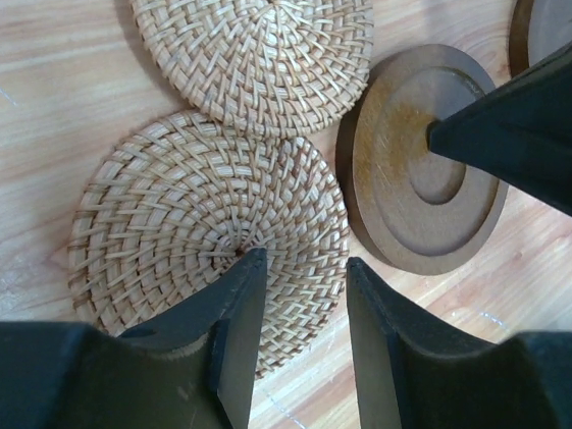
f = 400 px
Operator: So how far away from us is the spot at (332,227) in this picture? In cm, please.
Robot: Roughly 16.5 centimeters.
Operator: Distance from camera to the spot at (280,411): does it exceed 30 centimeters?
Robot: No.
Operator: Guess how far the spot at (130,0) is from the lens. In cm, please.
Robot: Roughly 12.5 centimeters.
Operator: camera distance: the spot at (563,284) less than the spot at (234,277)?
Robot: No.
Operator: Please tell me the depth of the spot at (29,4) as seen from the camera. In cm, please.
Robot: Roughly 11.5 centimeters.
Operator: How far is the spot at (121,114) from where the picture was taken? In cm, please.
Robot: Roughly 12.8 centimeters.
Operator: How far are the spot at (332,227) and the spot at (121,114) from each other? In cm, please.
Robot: Roughly 8.9 centimeters.
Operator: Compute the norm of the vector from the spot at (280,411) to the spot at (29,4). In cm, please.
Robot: Roughly 16.8 centimeters.
